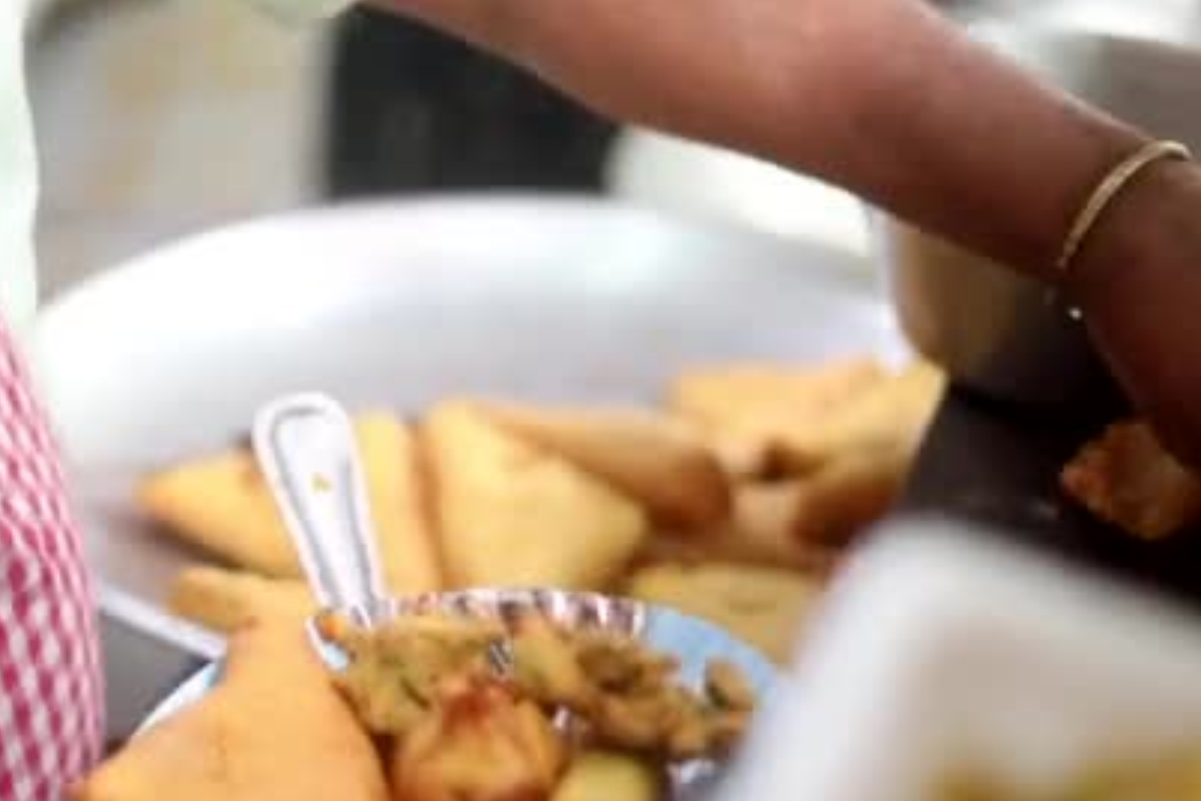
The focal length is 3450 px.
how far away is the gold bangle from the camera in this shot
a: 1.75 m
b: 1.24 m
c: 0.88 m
b
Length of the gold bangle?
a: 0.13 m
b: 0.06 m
b
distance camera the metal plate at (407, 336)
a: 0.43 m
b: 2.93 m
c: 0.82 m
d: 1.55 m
d
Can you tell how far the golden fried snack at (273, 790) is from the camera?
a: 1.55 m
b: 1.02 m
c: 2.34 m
b
